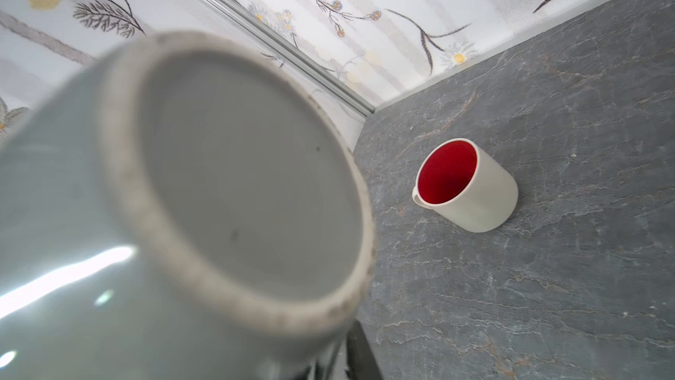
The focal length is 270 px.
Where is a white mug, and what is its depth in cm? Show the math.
Position in the image: (473, 182)
Edges: (450, 220), (485, 153)
Size in the image = √((485 - 450)² + (220 - 153)²) = 76 px
Physical size ≈ 7.9 cm
Distance = focal length × physical size / size in the image = 270 × 7.9 / 76 = 28.1 cm
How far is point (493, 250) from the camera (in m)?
0.310
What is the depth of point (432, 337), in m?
0.328
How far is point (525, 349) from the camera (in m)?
0.246
